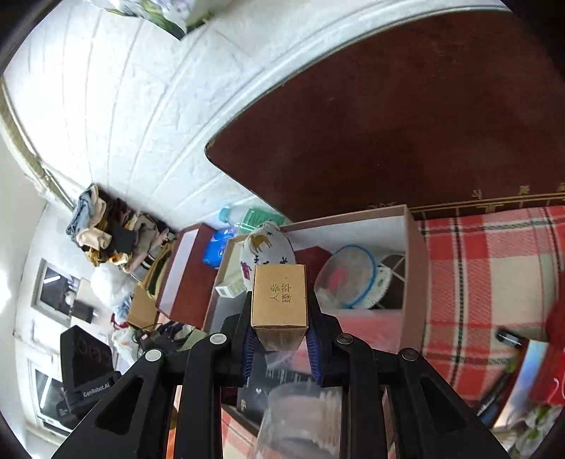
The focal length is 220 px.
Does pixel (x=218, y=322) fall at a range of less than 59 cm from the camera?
yes
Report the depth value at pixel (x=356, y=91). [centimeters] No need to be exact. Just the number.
15
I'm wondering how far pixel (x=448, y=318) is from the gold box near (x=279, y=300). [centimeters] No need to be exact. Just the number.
22
